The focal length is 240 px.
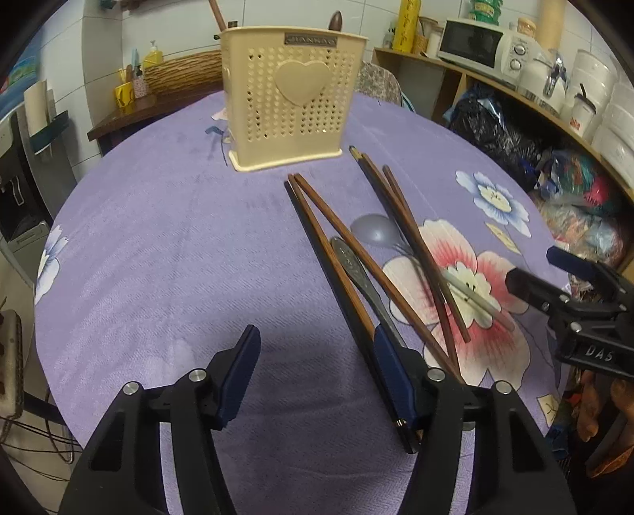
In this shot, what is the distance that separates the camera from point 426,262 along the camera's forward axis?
175 mm

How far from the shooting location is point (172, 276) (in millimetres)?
151

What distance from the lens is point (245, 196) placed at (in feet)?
0.694

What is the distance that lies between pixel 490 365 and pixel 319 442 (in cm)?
12.9

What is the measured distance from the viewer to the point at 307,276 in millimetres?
165

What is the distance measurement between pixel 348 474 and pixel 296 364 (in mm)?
70

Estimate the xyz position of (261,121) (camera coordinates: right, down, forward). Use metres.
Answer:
(-0.055, -0.141, 0.202)

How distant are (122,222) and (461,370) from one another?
309 mm

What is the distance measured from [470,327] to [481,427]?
0.385 ft

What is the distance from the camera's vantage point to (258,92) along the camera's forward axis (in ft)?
0.576

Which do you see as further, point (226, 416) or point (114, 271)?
point (114, 271)

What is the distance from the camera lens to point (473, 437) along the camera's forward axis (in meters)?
0.100

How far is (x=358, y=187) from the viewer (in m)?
0.238

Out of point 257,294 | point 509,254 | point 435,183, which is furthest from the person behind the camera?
point 435,183

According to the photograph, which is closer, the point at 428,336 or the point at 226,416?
the point at 226,416

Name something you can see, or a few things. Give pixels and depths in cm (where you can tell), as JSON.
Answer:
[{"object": "cream perforated utensil holder", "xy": [291, 97], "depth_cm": 19.1}, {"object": "metal spoon", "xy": [358, 273], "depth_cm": 16.9}, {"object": "basket basin", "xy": [182, 73]}, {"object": "grey-handled spoon", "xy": [374, 229], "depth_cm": 20.1}, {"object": "microwave", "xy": [475, 47]}]

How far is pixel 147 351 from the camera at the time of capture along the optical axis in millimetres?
116

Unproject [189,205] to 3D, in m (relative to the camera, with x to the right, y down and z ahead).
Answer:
(-0.118, -0.056, 0.198)
